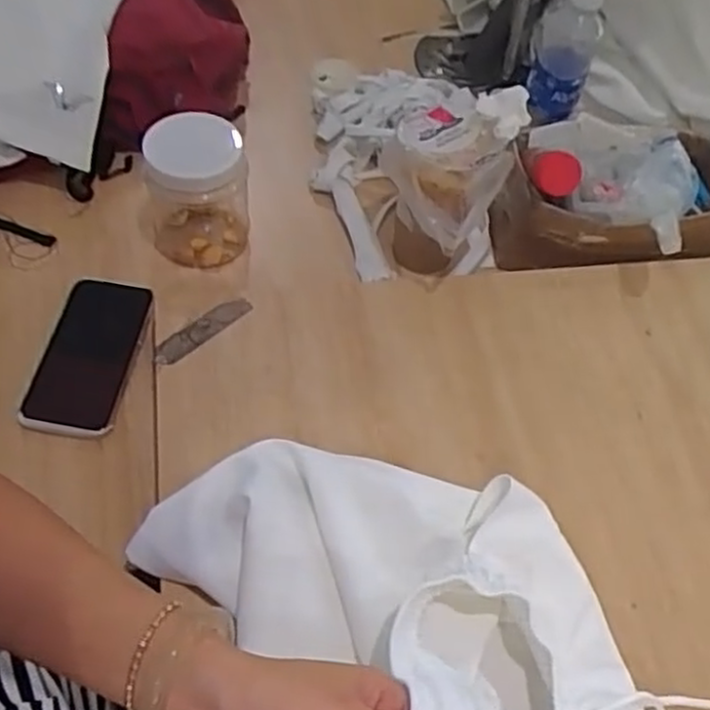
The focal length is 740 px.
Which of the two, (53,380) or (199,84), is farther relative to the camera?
(199,84)

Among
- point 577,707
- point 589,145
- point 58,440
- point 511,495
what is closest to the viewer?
point 577,707

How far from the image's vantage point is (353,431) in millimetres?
617

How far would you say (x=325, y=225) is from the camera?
0.784m

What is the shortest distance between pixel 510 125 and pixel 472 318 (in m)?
0.173

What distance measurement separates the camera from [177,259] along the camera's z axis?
2.429 feet

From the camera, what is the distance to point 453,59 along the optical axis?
100.5cm

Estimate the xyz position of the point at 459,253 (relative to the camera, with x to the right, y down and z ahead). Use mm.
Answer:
(112, -109, 791)

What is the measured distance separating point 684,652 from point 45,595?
0.436 metres

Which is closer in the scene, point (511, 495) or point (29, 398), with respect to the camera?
point (511, 495)

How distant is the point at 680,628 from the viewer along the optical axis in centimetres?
54.4

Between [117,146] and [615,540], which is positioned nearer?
[615,540]

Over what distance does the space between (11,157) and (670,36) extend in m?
0.718

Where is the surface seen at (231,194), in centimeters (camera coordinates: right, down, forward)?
(-11.8, -15.3, 70.3)

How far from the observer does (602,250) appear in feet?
2.431

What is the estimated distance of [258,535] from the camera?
51.9cm

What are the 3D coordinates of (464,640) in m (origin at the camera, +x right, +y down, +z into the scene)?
(0.075, 0.194, 0.501)

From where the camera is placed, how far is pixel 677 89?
0.825 meters

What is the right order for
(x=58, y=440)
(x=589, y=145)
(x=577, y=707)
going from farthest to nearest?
(x=589, y=145) → (x=58, y=440) → (x=577, y=707)

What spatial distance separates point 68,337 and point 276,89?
0.431 metres

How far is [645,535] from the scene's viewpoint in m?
0.580

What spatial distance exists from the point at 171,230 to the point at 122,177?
0.323ft

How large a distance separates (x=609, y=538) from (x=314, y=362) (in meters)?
0.282
